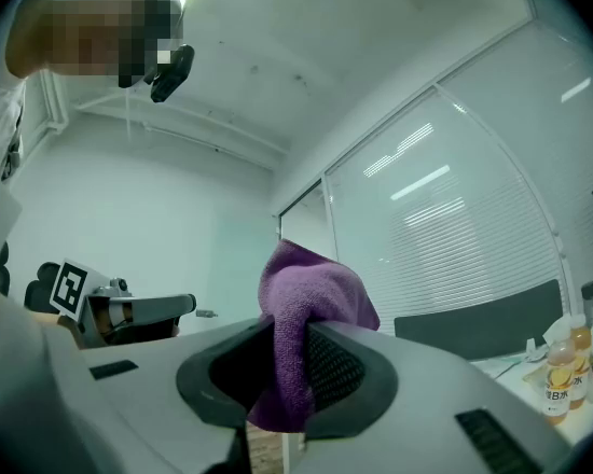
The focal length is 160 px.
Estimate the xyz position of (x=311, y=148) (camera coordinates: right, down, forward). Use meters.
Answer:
(0.189, -1.110, 1.883)

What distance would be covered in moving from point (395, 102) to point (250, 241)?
2.052m

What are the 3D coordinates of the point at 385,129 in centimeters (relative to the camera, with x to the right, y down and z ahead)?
(73.6, -87.4, 110.7)

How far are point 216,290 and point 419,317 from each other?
1.733m

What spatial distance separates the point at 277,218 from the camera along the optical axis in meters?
2.277

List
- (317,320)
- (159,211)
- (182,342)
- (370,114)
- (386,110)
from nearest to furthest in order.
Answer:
(182,342) → (317,320) → (386,110) → (370,114) → (159,211)

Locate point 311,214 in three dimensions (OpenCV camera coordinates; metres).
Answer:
(0.185, -0.279, 2.040)

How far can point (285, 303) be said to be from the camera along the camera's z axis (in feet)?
0.332

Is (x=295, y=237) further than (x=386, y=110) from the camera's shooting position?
Yes

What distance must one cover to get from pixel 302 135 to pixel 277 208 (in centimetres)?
114.5

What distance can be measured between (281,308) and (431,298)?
37.86 inches

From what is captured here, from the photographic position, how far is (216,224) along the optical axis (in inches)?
71.61

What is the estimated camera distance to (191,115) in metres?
1.783

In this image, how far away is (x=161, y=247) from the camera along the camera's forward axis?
1.416m

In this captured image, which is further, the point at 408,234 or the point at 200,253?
the point at 200,253

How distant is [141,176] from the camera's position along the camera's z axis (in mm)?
1479

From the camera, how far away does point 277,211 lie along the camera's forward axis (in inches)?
86.99

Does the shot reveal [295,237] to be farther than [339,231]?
Yes

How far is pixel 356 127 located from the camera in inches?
52.37

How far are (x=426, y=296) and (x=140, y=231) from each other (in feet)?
8.132

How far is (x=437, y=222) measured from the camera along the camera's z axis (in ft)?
2.425

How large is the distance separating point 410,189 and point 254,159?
7.420 ft

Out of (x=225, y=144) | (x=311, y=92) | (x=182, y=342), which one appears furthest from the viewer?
(x=225, y=144)
